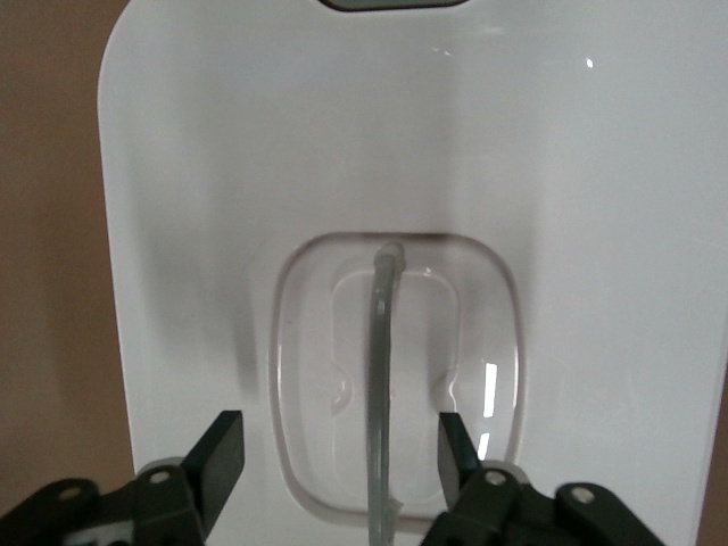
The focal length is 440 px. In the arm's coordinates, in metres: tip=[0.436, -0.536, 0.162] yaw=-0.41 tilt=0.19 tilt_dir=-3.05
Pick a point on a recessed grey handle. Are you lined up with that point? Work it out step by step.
Recessed grey handle: pixel (385, 374)
Where the gripper would land: (355, 406)
Gap right in the picture ≈ 0.013 m
Gap up in the picture ≈ 0.016 m
Picture right, in the arm's axes = (cos(yaw), sin(yaw)) = (cos(-0.41), sin(-0.41)) = (0.917, -0.399)
Picture up, in the arm's axes = (-sin(yaw), cos(yaw)) = (0.399, 0.917)
Move = gap right × picture right + gap up × picture up = 0.013 × (0.917, -0.399) + 0.016 × (0.399, 0.917) = (0.018, 0.009) m
New position = tip + move = (0.436, -0.536) + (0.018, 0.009) = (0.454, -0.527) m
Length of the move = √(0.018² + 0.009²) = 0.02012 m
Lined up (within 0.02 m)? 0.02012 ≥ 0.02, so no
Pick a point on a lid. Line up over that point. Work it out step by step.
Lid: pixel (340, 147)
Where the gripper would land: (355, 406)
Gap right in the picture ≈ -0.003 m
Gap up in the picture ≈ 0.110 m
Picture right, in the arm's axes = (cos(yaw), sin(yaw)) = (cos(-0.41), sin(-0.41)) = (0.917, -0.399)
Picture up, in the arm's axes = (-sin(yaw), cos(yaw)) = (0.399, 0.917)
Move = gap right × picture right + gap up × picture up = -0.003 × (0.917, -0.399) + 0.110 × (0.399, 0.917) = (0.041, 0.102) m
New position = tip + move = (0.436, -0.536) + (0.041, 0.102) = (0.477, -0.434) m
Length of the move = √(0.041² + 0.102²) = 0.110 m
Lined up to begin with (within 0.02 m)? 0.110 ≥ 0.02, so no
